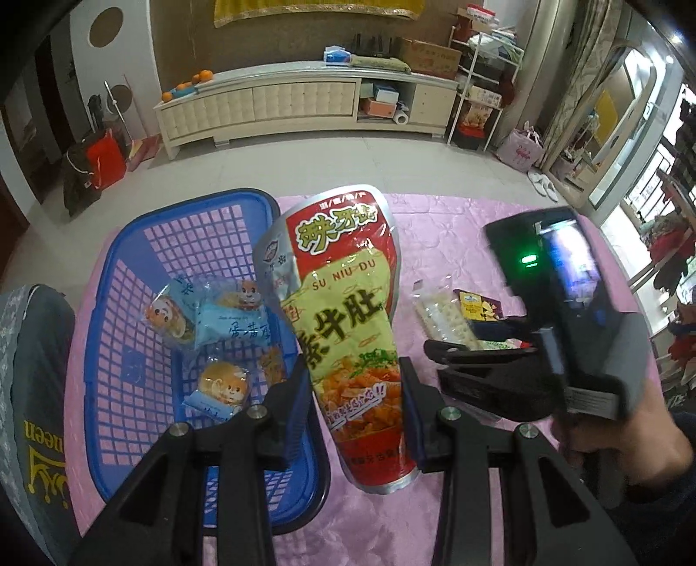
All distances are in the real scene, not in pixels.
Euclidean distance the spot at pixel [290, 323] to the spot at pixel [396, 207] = 34.4 centimeters
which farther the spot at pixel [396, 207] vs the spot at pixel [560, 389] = The spot at pixel [396, 207]
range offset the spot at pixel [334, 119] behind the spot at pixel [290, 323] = 114.9 centimeters
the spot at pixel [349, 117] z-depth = 126.3 centimeters
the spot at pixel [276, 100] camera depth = 108.9 centimeters
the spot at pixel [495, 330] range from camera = 20.9 centimeters
